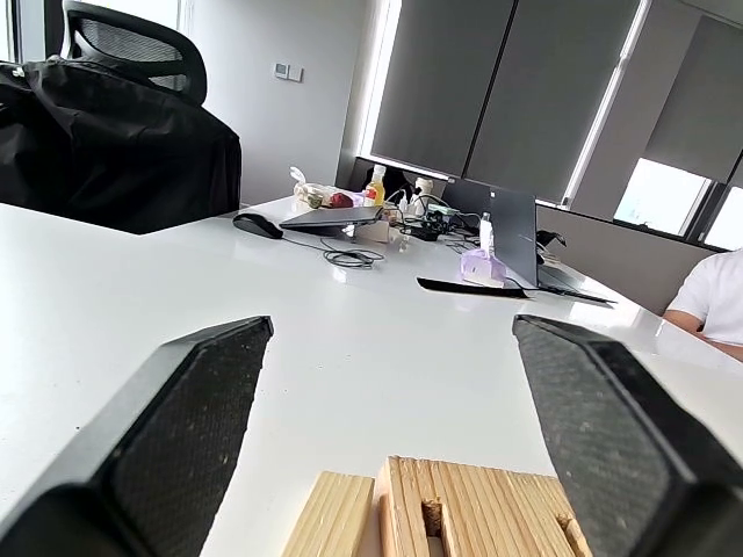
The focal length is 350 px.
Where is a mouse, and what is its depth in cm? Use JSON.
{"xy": [253, 223], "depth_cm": 73.3}
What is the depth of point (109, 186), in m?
0.717
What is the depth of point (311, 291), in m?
0.520
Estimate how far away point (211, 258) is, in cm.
54.1
